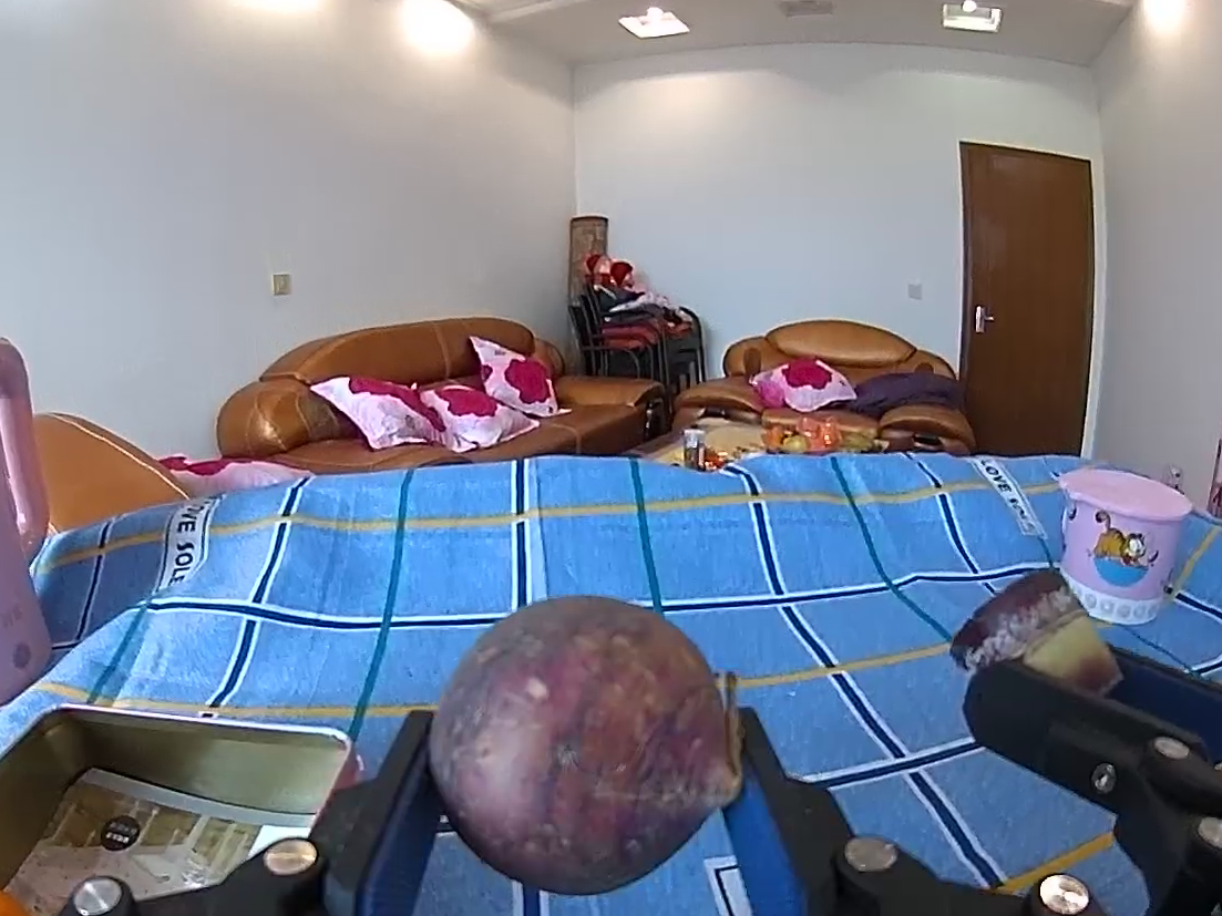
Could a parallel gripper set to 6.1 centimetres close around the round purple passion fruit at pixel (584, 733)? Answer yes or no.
Yes
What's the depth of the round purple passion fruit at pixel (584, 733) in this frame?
Approx. 0.090 metres
